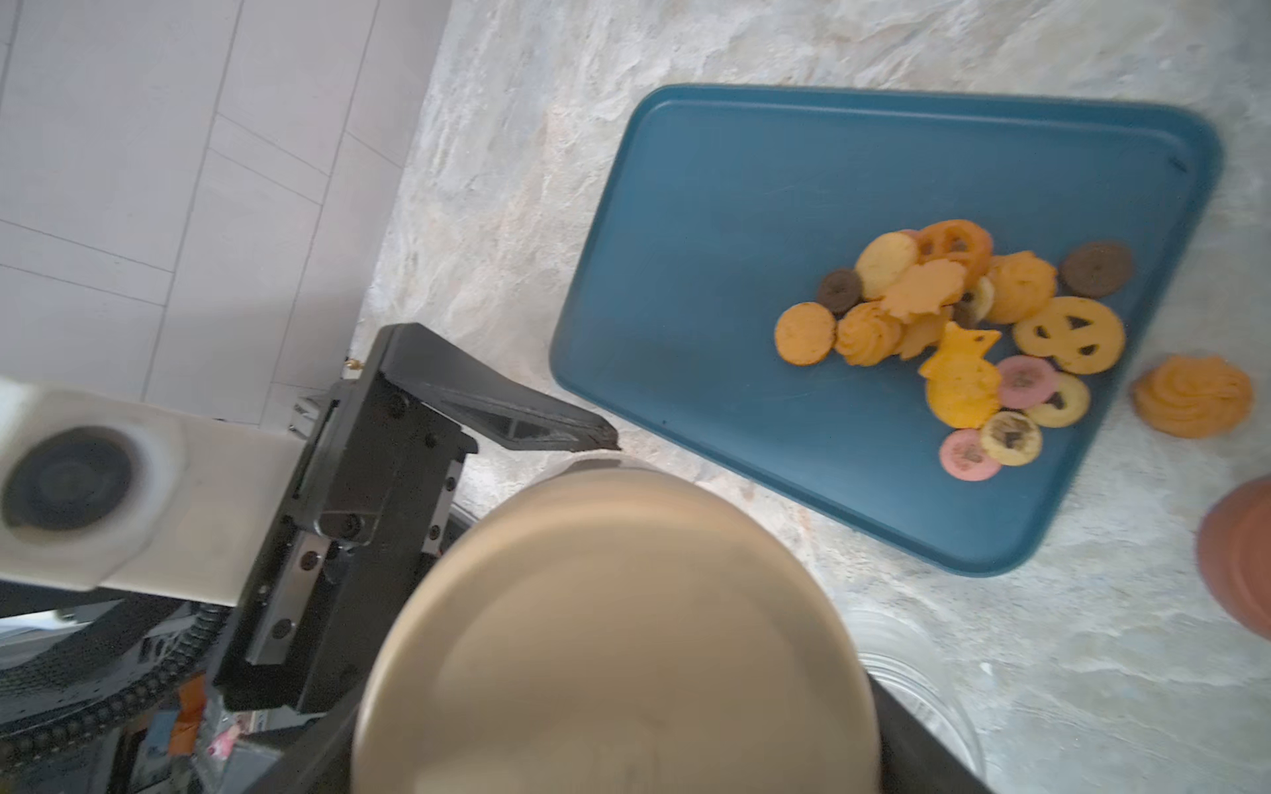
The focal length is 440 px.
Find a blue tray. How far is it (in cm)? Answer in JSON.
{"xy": [721, 240], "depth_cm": 37.2}
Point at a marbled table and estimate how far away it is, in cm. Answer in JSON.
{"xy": [549, 103], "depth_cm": 48.0}
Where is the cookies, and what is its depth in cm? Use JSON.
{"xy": [962, 329], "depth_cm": 25.8}
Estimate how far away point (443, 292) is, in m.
0.54
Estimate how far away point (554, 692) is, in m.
0.07
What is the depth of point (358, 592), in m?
0.15
